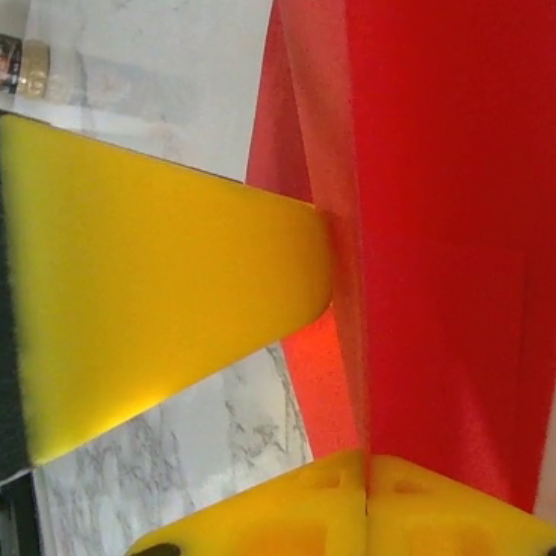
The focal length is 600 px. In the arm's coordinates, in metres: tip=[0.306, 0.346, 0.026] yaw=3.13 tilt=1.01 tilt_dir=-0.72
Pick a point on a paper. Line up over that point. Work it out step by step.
Paper: at (470, 160)
Where the gripper would land: (367, 485)
Error right in the image: about 0.015 m
Error up in the image: about 0.051 m
Image right, in the arm's axes = (cos(yaw), sin(yaw)) = (cos(3.13), sin(3.13)) = (-1.000, 0.012)
Image up, in the arm's axes = (-sin(yaw), cos(yaw)) = (-0.012, -1.000)
Move = error right * image right + error up * image up = 0.015 * (-1.000, 0.012) + 0.051 * (-0.012, -1.000) = (-0.016, -0.051) m
New position = tip + move = (0.306, 0.346) + (-0.016, -0.051) = (0.290, 0.295) m
Distance to move = sqrt((-0.016)^2 + (-0.051)^2) = 0.053 m
Lined up before moving (within 0.02 m)? 0.053 >= 0.02, so no
